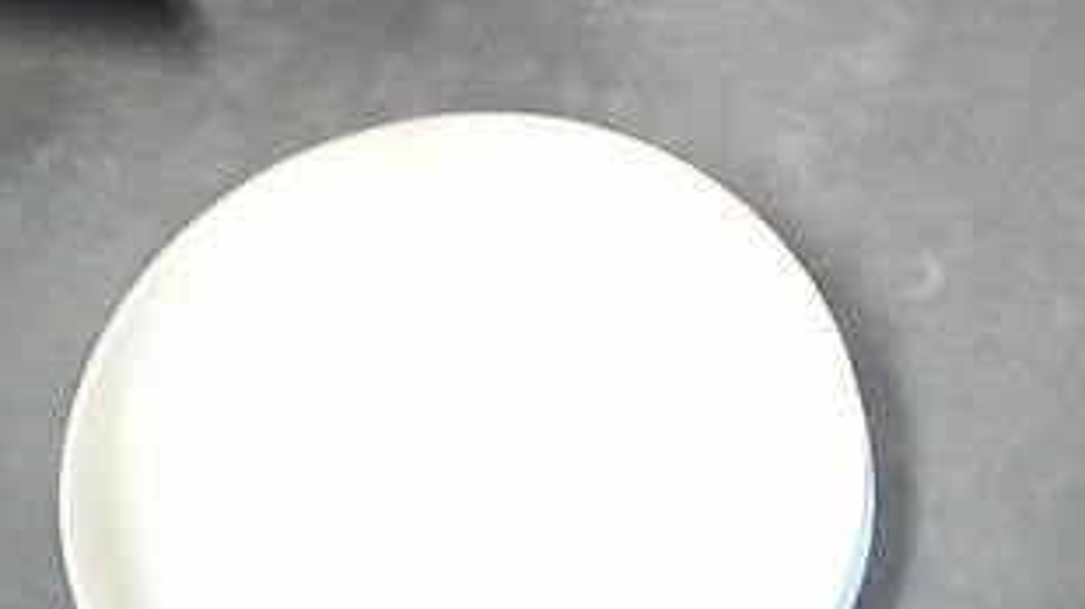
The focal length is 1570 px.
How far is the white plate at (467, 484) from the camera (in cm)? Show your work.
Physical size ≈ 20.8 cm
Edge pixels: (61, 491), (869, 491)
Size in pixels = 869 - 61 = 808 px
Distance = focal length · physical size / size in pixels = 1570 · 20.8 / 808 = 40.4 cm
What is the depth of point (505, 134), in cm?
44.8
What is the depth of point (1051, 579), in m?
0.384
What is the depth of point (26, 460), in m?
0.456
